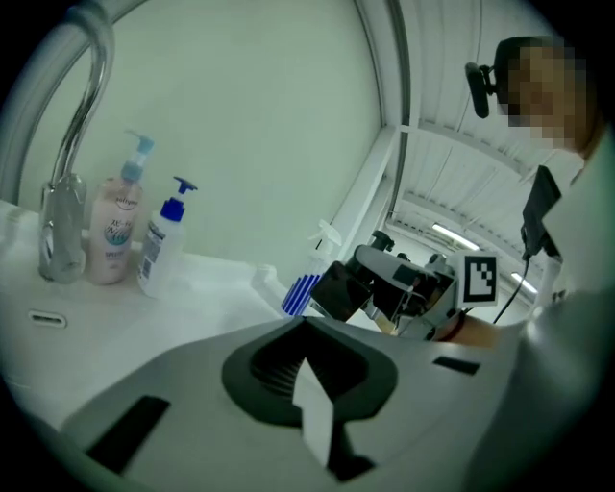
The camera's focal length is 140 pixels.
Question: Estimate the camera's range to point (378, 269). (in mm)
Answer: About 160 millimetres

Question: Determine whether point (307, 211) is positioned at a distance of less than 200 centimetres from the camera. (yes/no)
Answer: Yes

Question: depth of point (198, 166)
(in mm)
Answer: About 328 millimetres

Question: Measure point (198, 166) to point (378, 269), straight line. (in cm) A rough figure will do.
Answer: About 50 centimetres

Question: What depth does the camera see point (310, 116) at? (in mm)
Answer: About 542 millimetres

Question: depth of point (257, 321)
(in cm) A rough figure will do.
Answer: About 27 centimetres

